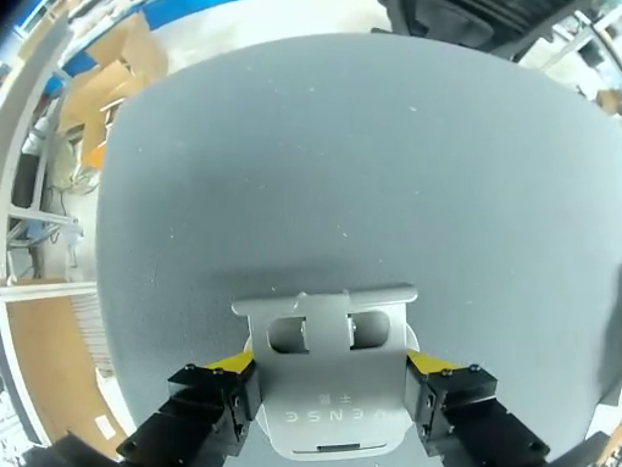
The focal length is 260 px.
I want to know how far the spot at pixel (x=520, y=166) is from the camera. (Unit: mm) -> roughly 148 millimeters
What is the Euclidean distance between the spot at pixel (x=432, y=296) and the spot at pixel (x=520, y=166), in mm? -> roughly 132 millimeters
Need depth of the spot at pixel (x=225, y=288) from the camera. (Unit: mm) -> roughly 145 millimeters
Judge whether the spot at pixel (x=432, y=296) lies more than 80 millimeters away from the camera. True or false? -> true
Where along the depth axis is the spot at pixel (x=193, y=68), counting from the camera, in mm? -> roughly 171 millimeters
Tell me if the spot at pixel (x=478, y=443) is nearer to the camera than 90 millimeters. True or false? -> true
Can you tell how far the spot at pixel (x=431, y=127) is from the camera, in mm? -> roughly 154 millimeters
